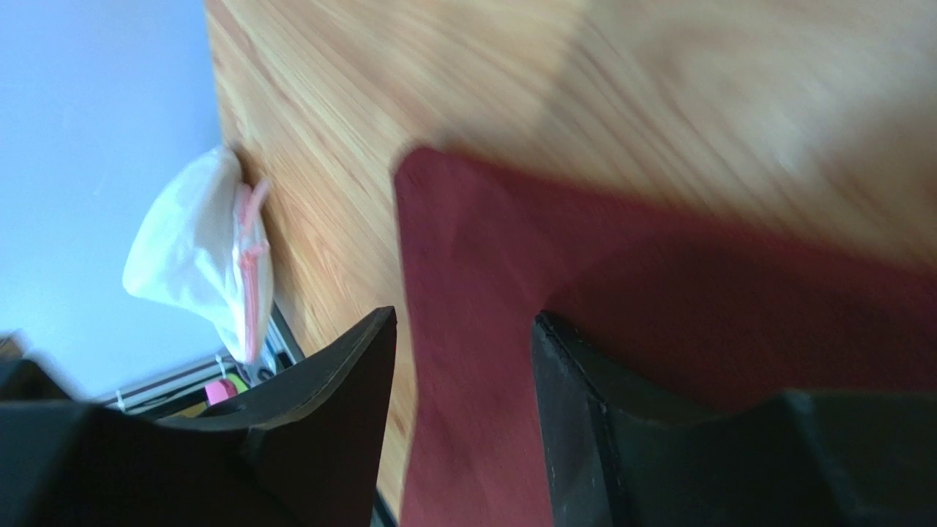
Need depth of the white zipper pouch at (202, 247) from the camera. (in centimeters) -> The camera is 37.0 cm from the white zipper pouch at (202, 247).
